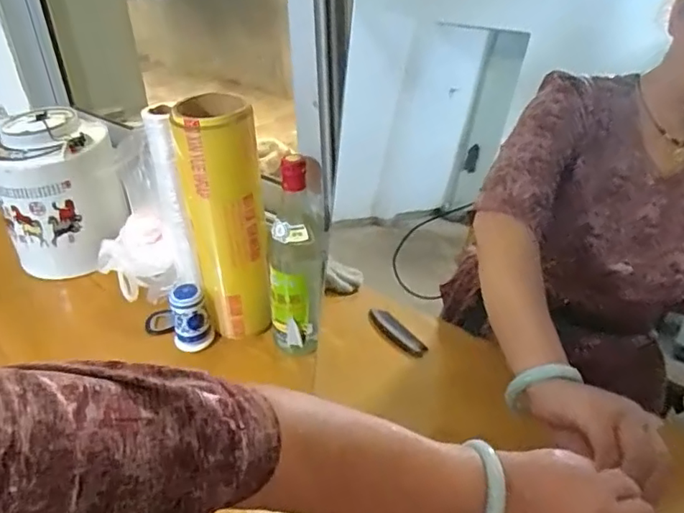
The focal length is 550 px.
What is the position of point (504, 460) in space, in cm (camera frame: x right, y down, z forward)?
(12.3, 15.6, 46.0)

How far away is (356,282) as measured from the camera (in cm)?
101.7

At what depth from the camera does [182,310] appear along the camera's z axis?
681 millimetres

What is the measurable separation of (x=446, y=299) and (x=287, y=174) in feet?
1.808

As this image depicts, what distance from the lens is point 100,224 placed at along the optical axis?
779 mm

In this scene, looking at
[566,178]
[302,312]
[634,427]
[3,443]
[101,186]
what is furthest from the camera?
[566,178]

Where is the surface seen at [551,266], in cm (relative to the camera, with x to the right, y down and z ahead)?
(31.1, 1.0, 86.4)

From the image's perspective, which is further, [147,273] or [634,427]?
[147,273]

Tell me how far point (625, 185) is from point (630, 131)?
0.077 m

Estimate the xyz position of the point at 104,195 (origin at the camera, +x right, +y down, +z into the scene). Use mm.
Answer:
(-335, -87, 741)

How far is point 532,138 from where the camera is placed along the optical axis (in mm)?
758

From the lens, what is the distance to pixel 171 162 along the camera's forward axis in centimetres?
63.4

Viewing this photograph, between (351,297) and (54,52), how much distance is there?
104.7 centimetres

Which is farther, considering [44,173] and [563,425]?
[44,173]

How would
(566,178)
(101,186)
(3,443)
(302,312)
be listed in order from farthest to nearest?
(566,178) → (101,186) → (302,312) → (3,443)

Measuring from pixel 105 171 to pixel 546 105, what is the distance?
2.039 feet

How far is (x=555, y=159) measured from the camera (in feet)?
2.615

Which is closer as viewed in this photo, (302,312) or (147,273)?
(302,312)

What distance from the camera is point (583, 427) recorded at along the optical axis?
1.684ft

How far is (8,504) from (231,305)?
1.563 feet

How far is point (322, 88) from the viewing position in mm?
537

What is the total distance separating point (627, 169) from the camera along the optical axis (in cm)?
81.6

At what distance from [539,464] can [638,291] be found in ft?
1.628
